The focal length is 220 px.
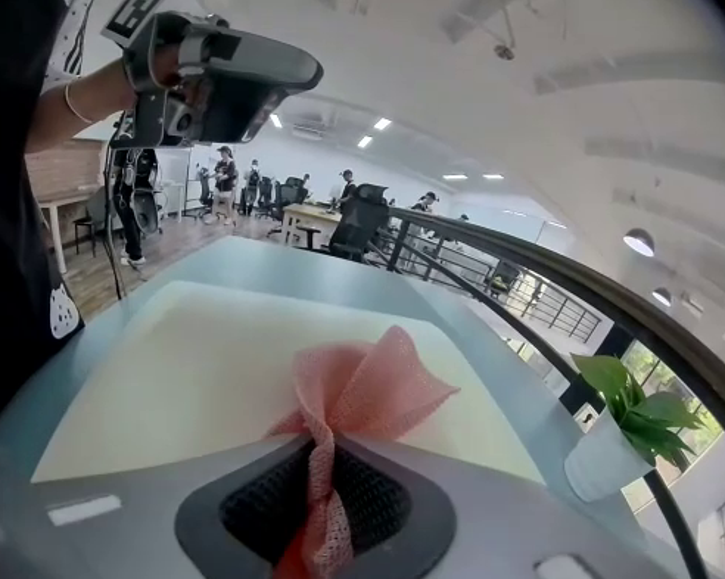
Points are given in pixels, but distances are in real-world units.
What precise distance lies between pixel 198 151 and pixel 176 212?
5.453 ft

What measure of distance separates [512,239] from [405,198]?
6.71 m

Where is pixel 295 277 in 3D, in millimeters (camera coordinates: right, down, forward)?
(-154, -29, 501)

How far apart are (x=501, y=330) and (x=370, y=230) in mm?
3665

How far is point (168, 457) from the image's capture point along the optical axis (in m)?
0.09

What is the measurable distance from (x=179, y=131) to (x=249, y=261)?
388mm

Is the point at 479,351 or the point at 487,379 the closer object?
the point at 487,379

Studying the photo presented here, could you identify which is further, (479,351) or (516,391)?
(479,351)

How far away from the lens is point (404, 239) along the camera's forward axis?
166.5cm

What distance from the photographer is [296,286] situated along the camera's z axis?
459 millimetres

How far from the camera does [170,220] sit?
11.121 ft

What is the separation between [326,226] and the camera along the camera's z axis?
7.448 feet

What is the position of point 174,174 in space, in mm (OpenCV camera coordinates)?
(-3751, -2602, 3467)

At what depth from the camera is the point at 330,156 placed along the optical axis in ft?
19.51

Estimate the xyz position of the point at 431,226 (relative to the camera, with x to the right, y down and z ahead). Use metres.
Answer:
(0.397, -0.366, 1.295)

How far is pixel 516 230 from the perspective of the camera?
230.87 inches

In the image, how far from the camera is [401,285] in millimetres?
722

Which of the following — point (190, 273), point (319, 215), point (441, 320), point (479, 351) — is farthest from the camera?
point (319, 215)

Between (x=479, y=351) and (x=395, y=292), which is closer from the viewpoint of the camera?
(x=479, y=351)

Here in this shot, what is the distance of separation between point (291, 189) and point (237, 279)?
3.95m

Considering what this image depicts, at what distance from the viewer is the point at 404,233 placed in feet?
5.44

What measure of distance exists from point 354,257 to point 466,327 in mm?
1341

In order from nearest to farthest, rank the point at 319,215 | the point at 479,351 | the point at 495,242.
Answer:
the point at 479,351 → the point at 495,242 → the point at 319,215
